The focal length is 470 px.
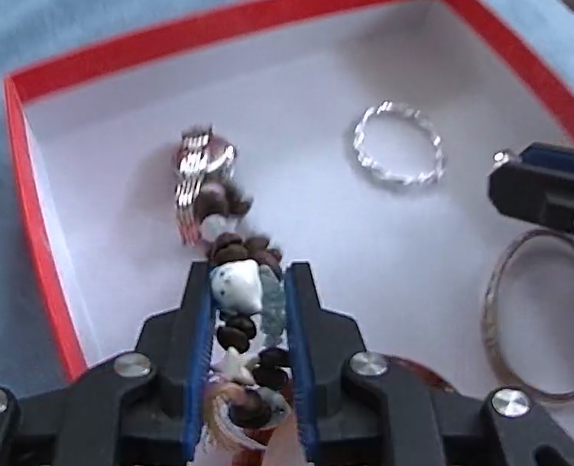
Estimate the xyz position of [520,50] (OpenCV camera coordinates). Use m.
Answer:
(0.106, -0.077, 0.180)

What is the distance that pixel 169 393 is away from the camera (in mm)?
79

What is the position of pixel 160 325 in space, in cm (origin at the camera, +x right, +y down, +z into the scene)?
(-2.7, 2.0, 9.8)

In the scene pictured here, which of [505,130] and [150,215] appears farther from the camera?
[505,130]

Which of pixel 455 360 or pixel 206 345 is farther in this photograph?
pixel 455 360

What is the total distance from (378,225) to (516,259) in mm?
60

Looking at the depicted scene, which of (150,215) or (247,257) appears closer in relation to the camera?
(247,257)

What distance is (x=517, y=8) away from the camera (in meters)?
0.26

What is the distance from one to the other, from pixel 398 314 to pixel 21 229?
133 mm

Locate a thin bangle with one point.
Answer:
(549, 319)

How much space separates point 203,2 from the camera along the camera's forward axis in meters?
0.21

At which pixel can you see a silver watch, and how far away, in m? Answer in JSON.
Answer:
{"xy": [199, 174], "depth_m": 0.159}

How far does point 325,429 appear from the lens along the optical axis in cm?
7.6

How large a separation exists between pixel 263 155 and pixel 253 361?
0.282ft

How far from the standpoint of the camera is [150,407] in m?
0.08

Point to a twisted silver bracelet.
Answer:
(397, 145)

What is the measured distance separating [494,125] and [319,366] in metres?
0.16

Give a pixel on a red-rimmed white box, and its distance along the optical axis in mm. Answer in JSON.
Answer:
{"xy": [228, 14], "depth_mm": 161}

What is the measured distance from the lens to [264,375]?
0.11m

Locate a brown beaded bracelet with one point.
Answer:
(239, 296)

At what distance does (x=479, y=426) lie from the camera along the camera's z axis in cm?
7.4

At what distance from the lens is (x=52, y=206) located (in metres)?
0.15
